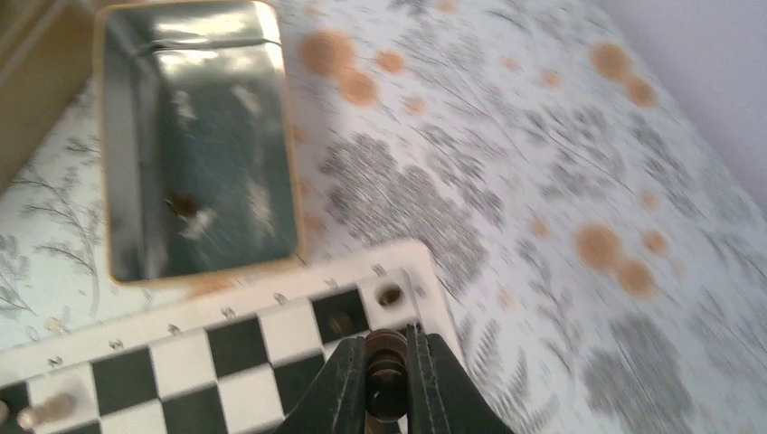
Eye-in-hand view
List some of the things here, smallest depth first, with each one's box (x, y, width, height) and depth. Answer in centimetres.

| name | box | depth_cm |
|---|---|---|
| beige chess piece | [17, 393, 58, 38] | 24.0 |
| black and white chessboard | [0, 241, 460, 193] | 26.8 |
| gray rectangular container | [94, 1, 211, 285] | 29.1 |

